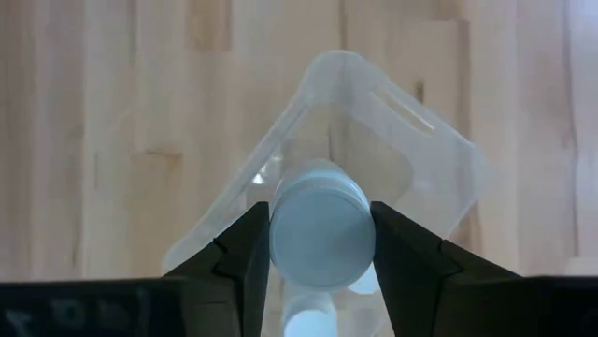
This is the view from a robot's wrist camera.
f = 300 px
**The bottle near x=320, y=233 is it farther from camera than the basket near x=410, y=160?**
No

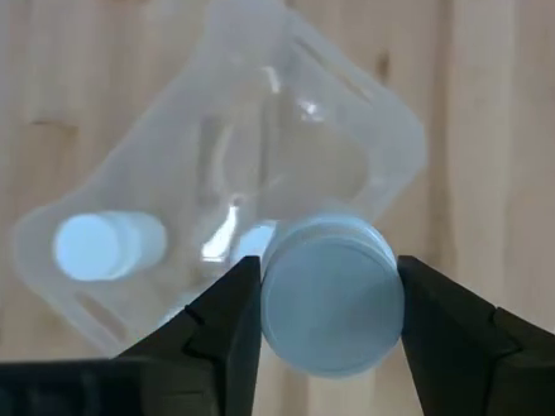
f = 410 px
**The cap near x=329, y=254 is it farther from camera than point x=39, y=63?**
No

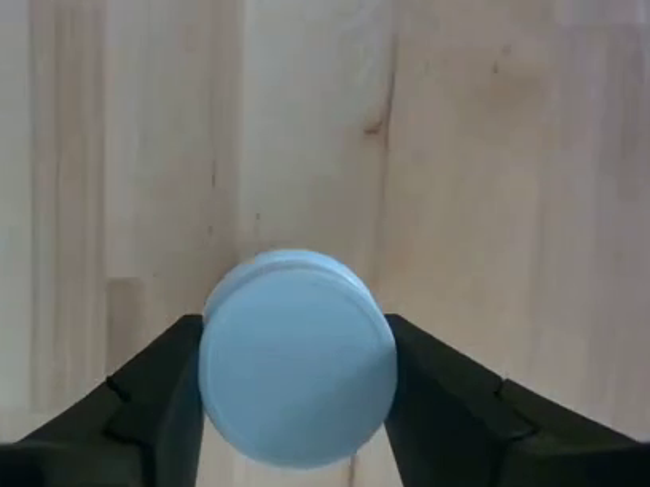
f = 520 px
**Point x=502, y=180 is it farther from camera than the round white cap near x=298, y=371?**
Yes

